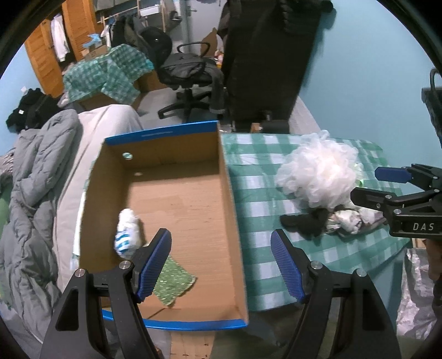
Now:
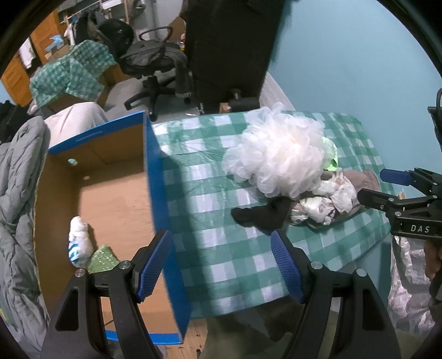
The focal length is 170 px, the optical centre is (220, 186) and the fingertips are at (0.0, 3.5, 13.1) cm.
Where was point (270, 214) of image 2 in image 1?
[312, 222]
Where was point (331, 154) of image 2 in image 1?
[360, 176]
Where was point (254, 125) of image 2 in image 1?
[305, 147]
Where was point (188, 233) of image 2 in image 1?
[243, 234]
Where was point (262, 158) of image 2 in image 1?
[313, 173]
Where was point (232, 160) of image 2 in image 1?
[283, 174]
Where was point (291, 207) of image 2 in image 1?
[328, 217]
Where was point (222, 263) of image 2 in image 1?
[269, 262]
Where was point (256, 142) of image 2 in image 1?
[310, 160]
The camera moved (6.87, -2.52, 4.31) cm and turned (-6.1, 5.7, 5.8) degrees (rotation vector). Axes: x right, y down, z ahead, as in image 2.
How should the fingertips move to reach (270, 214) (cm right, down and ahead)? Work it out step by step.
Same point in image 1: (312, 222)
Lens distortion: too large to triangulate
Estimated depth: about 24.6 cm
Right of the camera: about 7.6 cm
Down from the camera: about 4.3 cm
Offset = (right, down, depth) - fingertips = (7.6, 4.3, 24.6) - (0.0, 3.5, 13.1) = (7.6, 0.8, 11.5) cm
Would closing now pinch that exact spot? no
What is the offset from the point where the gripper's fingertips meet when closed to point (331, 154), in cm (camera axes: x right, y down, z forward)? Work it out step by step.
Same point in image 1: (360, 176)
Lens distortion: too large to triangulate
Estimated depth: about 23.2 cm
Right of the camera: about 18.2 cm
Down from the camera: about -5.2 cm
Offset = (right, down, depth) - fingertips = (18.2, -5.2, 23.2) - (0.0, 3.5, 13.1) = (18.2, -8.7, 10.1) cm
Would closing now pinch that exact spot? no
